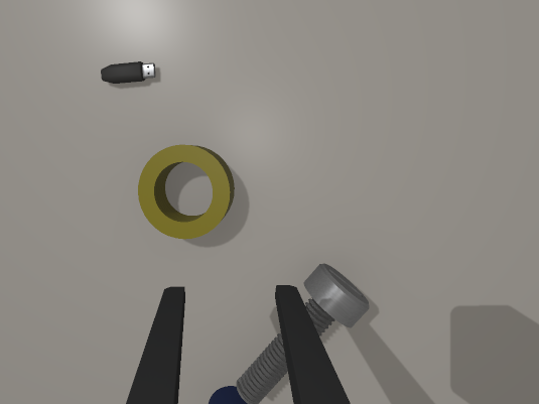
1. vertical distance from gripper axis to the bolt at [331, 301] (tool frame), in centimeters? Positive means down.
+3.5
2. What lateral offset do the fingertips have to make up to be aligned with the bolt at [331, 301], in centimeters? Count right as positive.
+4.9
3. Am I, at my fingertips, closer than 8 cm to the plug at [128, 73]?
No.
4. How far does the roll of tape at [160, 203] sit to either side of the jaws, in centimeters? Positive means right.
-3.5
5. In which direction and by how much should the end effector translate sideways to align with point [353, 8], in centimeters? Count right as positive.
+6.8
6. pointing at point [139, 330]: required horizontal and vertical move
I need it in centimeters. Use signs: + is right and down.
[-5.2, +9.2]
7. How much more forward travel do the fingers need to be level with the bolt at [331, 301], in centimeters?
2.2
